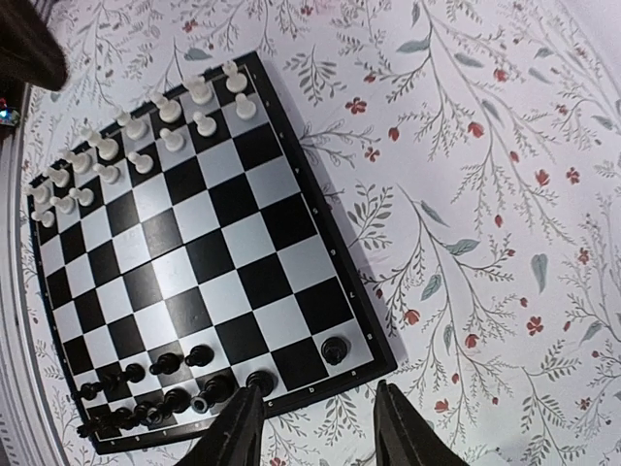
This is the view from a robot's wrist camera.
Is the breadth of the black pawn at column 335, row 347 smaller than 3 cm? Answer: yes
Looking at this photo, what's the depth of the white chessmen at column 169, row 107? In cm, please. A rough figure will do. Answer: 25 cm
Give me the direct distance from the black chessman at column 218, row 388 to the black pawn at column 335, row 347. In cm, please. A rough figure will do. Answer: 9 cm
i need the depth for the black chessman at column 218, row 388
In cm, please. A rough figure will do. Answer: 21 cm
